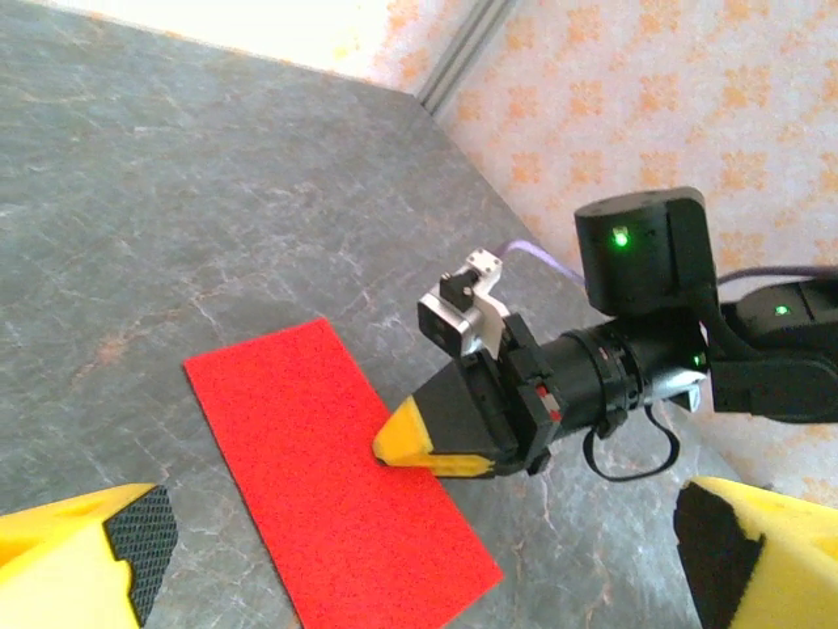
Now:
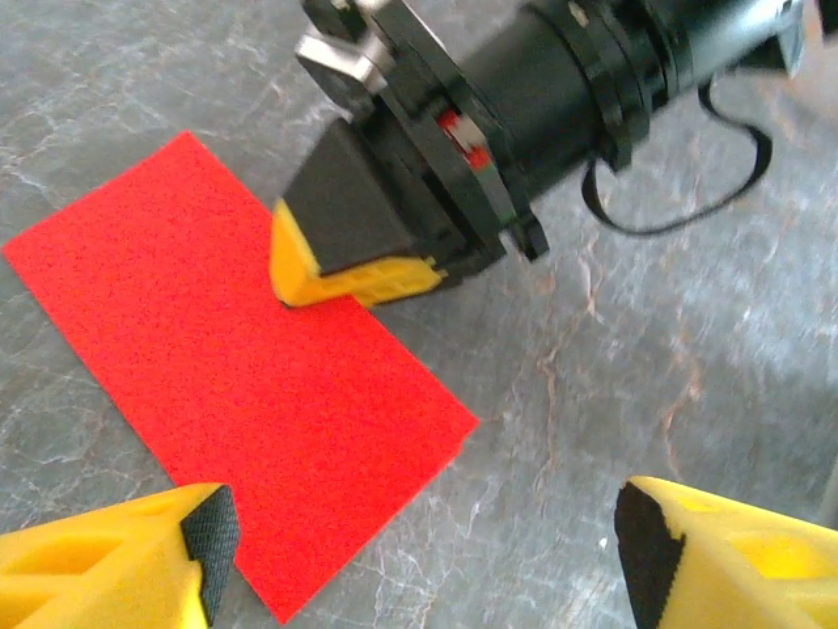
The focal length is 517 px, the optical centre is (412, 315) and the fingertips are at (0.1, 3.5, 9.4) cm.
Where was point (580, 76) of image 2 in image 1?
[599, 382]
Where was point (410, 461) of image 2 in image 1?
[451, 593]
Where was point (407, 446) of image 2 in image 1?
[451, 581]
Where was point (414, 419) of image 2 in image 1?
[458, 564]
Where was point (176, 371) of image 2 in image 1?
[294, 487]
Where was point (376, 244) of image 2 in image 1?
[472, 445]
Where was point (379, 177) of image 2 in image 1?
[476, 403]
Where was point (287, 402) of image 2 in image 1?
[373, 527]
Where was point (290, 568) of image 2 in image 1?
out of view
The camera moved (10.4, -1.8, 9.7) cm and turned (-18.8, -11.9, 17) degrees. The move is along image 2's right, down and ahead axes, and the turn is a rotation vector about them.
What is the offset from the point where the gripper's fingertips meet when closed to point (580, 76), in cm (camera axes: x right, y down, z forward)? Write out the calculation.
Same point in image 1: (599, 382)
Lens distortion: small
With the camera's turn undone = (599, 382) rotated by (18.8, 11.9, -17) degrees = (727, 126)
Shift in x = 727 - 580 = 147 px
Pixels from centre = 727 - 412 = 315 px
Depth = (focal length · move right - pixels from centre · move ahead) / shift = (517 · 10.4 - 315 · 9.7) / 147 = (5376.8 - 3055.5) / 147 = 2321.3 / 147 = 15.8 cm
Right of the camera = (x - centre x) · depth / focal length = (580 - 412) · 15.8 / 517 = 5.1 cm
Down from the camera = (y - centre y) · depth / focal length = (76 - 315) · 15.8 / 517 = -7.3 cm
Offset = (right, down, depth) - fingertips = (5.1, -7.3, 15.8) - (0.1, 3.5, 9.4) = (5.0, -10.8, 6.4) cm
Is that point where the fingertips would close? no
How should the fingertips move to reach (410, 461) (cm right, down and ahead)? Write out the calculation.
Same point in image 1: (451, 593)
Lens distortion: small
With the camera's turn undone = (451, 593) rotated by (18.8, 11.9, -17) degrees = (604, 374)
Shift in x = 604 - 410 = 194 px
Pixels from centre = 604 - 412 = 192 px
Depth = (focal length · move right - pixels from centre · move ahead) / shift = (517 · 10.4 - 192 · 9.7) / 194 = (5376.8 - 1862.4) / 194 = 3514.4 / 194 = 18.1 cm
Right of the camera = (x - centre x) · depth / focal length = (410 - 412) · 18.1 / 517 = -0.1 cm
Down from the camera = (y - centre y) · depth / focal length = (461 - 315) · 18.1 / 517 = 5.1 cm
Offset = (right, down, depth) - fingertips = (-0.1, 5.1, 18.1) - (0.1, 3.5, 9.4) = (-0.2, 1.6, 8.7) cm
Is that point where the fingertips would close? no
